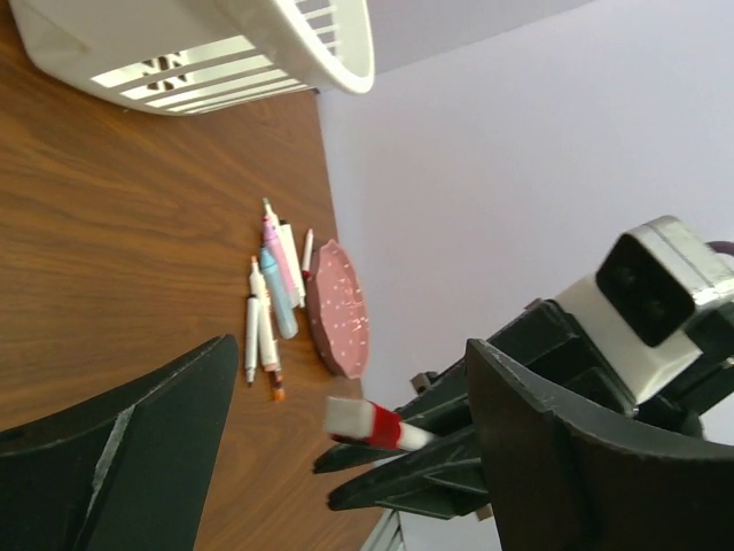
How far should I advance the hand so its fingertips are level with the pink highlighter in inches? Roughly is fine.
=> 11 in.
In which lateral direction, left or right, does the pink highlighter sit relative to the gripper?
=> Left.
